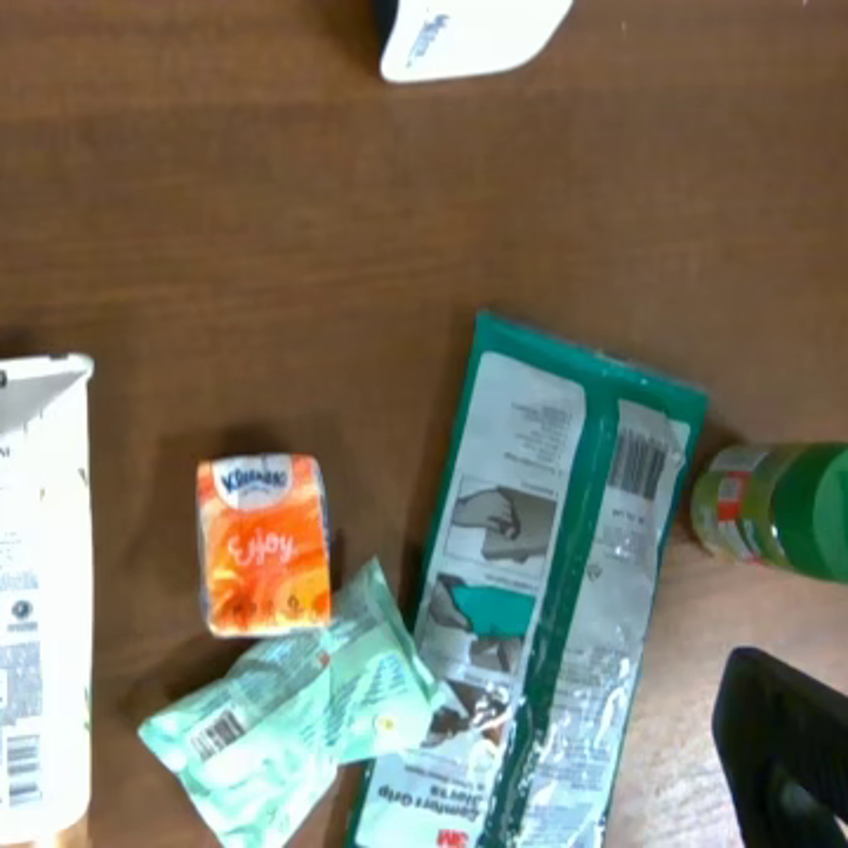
Operator: Relative to the white tube, is steering to the left a move away from or toward it?
Robot: toward
Operator: If the soft light green packet at (x=323, y=703) and the white tube are sorted by x with reverse=True, which ends up last, the soft light green packet at (x=323, y=703) or the white tube?
Robot: the white tube
Operator: Imagine wiping the image blank with a sideways stroke beginning at the right border. Does the orange tissue pack vanish ahead of the centre point?
Robot: no
